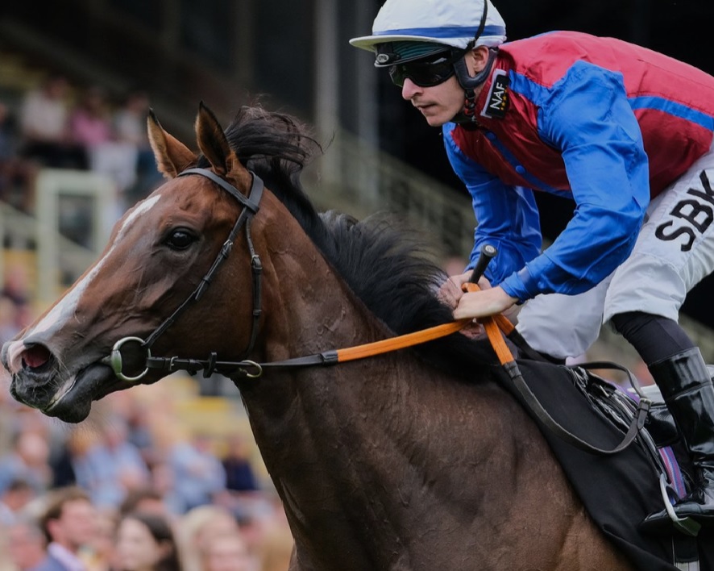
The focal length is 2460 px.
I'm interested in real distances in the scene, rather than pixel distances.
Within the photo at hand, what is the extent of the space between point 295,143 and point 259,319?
79 centimetres

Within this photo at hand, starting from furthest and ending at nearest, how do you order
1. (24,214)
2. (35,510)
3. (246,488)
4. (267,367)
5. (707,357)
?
(707,357) > (24,214) > (246,488) > (35,510) > (267,367)

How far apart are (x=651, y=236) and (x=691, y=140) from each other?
14.2 inches

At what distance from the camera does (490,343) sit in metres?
7.23

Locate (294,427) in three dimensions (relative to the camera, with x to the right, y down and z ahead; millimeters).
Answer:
(-166, 376, 6543)

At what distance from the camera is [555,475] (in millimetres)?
6914

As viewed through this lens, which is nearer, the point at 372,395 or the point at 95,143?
the point at 372,395

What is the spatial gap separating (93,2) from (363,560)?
2515 cm

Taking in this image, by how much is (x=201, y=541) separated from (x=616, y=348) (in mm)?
16297

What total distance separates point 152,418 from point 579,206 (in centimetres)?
1073

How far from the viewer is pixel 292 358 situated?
21.6ft

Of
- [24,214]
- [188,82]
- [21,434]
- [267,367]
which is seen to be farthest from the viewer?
[188,82]

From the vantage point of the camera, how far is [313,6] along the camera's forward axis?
29.8 metres

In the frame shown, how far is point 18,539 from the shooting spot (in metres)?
11.3

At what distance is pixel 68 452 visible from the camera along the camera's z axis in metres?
15.3

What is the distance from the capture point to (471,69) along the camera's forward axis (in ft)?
23.7

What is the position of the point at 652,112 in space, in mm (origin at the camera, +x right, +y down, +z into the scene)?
(894, -523, 7457)

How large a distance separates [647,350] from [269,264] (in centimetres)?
120

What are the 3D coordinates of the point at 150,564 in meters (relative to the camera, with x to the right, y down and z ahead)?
(-0.88, 1.18, 10.48)

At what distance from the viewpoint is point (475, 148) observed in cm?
793

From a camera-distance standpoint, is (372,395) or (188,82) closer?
(372,395)

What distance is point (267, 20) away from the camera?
3114cm

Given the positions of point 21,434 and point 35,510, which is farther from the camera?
point 21,434
